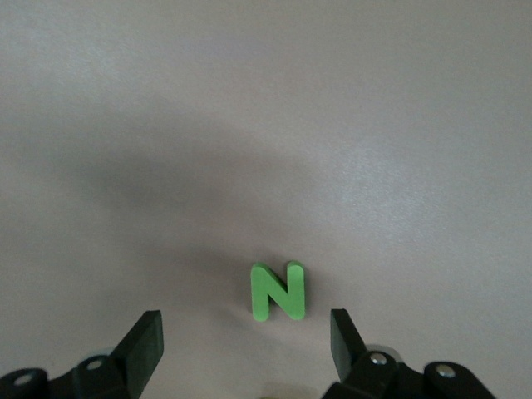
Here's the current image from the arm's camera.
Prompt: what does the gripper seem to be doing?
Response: it looks like it's lining up to pick up the green letter, though it isn't holding it here.

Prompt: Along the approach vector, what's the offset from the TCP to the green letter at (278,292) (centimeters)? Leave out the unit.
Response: 1.5

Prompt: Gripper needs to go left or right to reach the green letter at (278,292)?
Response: right

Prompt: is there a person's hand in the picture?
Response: no, there's no hand in view.

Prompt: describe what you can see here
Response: a green letter n sits on a plain, light grey surface with soft shadows across it. two black gripper fingers with metal screws reach in from the bottom edge, one on either side. the rest of the surface looks mostly bare.

